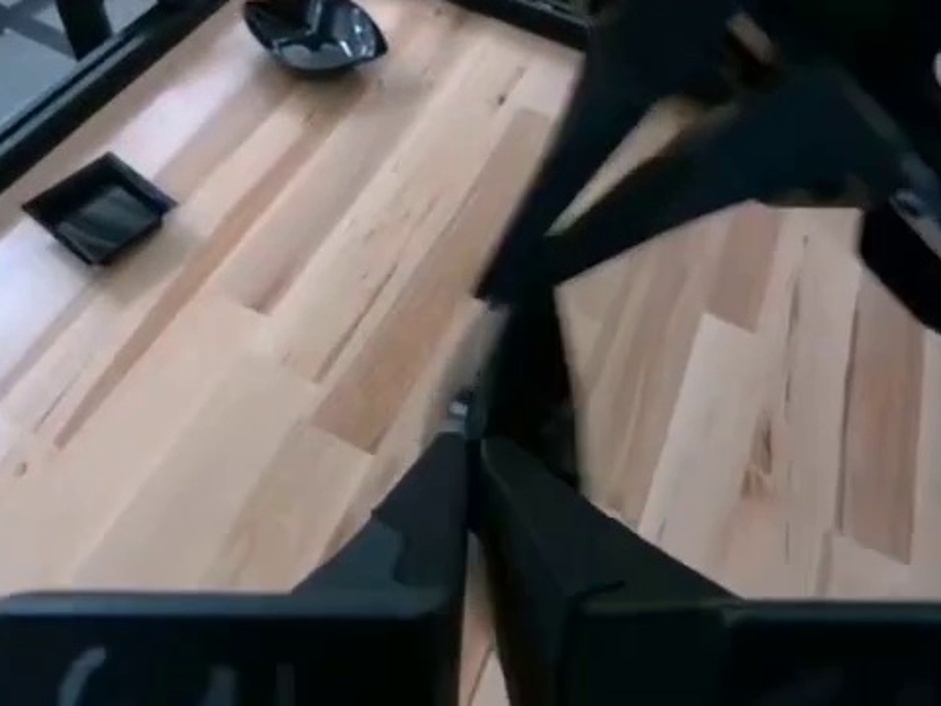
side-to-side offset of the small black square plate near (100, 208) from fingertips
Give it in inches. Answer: Left 7.9 in.
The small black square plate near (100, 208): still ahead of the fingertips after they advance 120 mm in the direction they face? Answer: Yes.
